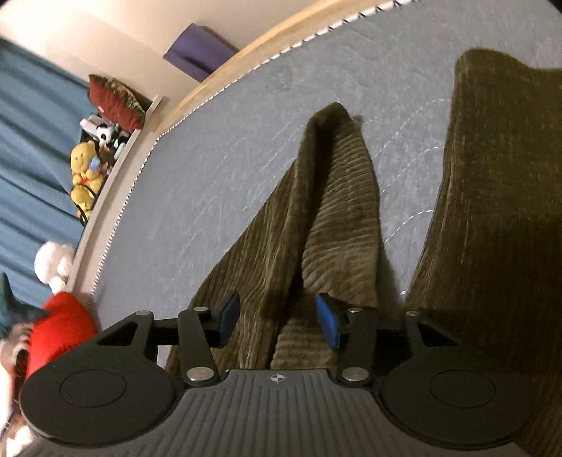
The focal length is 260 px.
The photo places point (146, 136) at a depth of 1.07 m.
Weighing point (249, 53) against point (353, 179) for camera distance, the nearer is point (353, 179).
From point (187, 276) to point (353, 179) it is 0.28 m.
